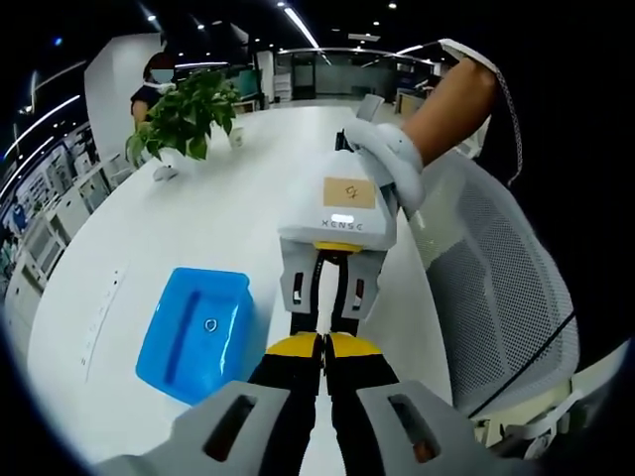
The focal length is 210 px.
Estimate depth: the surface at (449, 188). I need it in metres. 0.335 m or so.
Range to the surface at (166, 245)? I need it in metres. Approximately 0.347 m.
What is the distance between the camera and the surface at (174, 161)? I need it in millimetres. About 557 mm from the camera.
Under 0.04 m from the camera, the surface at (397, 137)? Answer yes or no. No
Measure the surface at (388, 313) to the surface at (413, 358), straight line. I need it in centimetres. Looks like 7.0 cm.
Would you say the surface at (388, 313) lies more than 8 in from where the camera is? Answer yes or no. Yes
